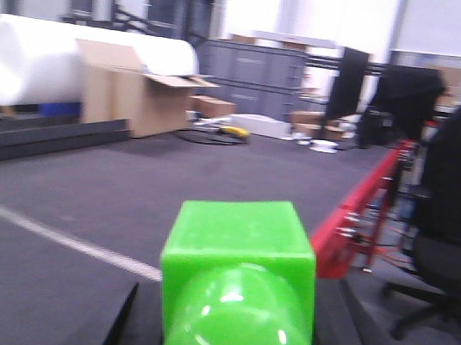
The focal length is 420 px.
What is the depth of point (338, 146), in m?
2.134
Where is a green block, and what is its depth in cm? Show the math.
Location: (238, 261)
Edge pixels: (163, 307), (313, 307)
Size in pixels = 313 − 163 = 150 px
True size ≈ 3.3 cm
Distance = focal length × true size ÷ size in pixels = 420 × 3.3 ÷ 150 = 9.2 cm
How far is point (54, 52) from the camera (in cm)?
173.6
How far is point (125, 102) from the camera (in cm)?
166.9
